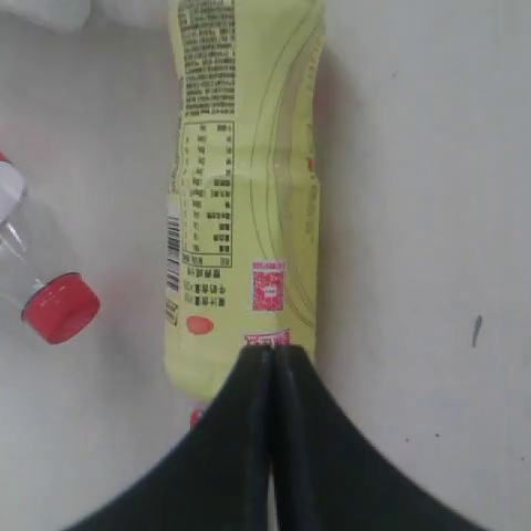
If the red cap at (66, 304) were mistakenly moved to exactly where the yellow bottle at (243, 190) is, would it shift to the left or right?
right
An instruction says 'move ___ from the red cap at (66, 304) to reach the yellow bottle at (243, 190)' in the camera's view. Which word would make it wrong, right or left?
left
